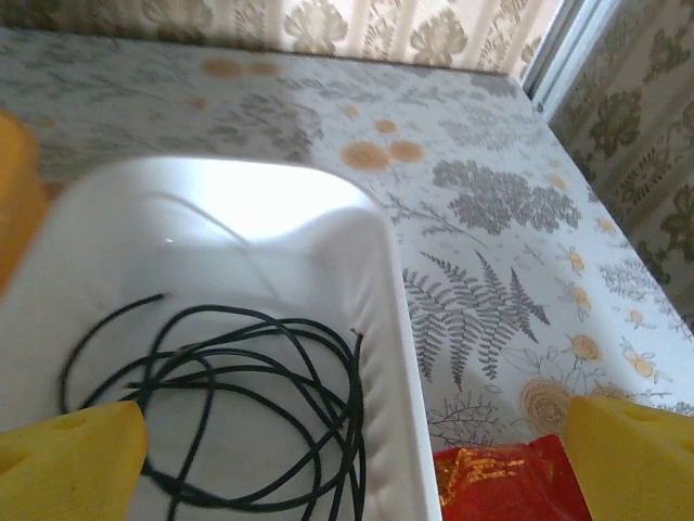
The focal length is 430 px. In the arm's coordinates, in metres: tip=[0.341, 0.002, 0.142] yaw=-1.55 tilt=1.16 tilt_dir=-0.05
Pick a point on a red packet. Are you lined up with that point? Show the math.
Red packet: at (504, 482)
Where the gripper would land if lowered vertically: below the image
Error right in the image ≈ 0.079 m
Error up in the image ≈ 0.011 m
Image right, in the arm's axes = (cos(yaw), sin(yaw)) = (cos(-1.55), sin(-1.55)) = (0.021, -1.000)
Image up, in the arm's axes = (-sin(yaw), cos(yaw)) = (1.000, 0.021)
Move = error right × image right + error up × image up = 0.079 × (0.021, -1.000) + 0.011 × (1.000, 0.021) = (0.013, -0.079) m
Goal = tip + move = (0.341, 0.002) + (0.013, -0.079) = (0.354, -0.077) m
Distance to move = √(0.013² + (-0.079)²) = 0.080 m
Lined up (within 0.02 m)? 0.080 ≥ 0.02, so no
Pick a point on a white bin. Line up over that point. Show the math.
White bin: at (385, 358)
Where the gripper would land if lowered vertically: below the image
Error right in the image ≈ 0.027 m
Error up in the image ≈ 0.059 m
Image right, in the arm's axes = (cos(yaw), sin(yaw)) = (cos(-1.55), sin(-1.55)) = (0.021, -1.000)
Image up, in the arm's axes = (-sin(yaw), cos(yaw)) = (1.000, 0.021)
Move = error right × image right + error up × image up = 0.027 × (0.021, -1.000) + 0.059 × (1.000, 0.021) = (0.060, -0.026) m
Goal = tip + move = (0.341, 0.002) + (0.060, -0.026) = (0.401, -0.024) m
Distance to move = √(0.060² + (-0.026)²) = 0.065 m
Lined up already (within 0.02 m)? 0.065 ≥ 0.02, so no
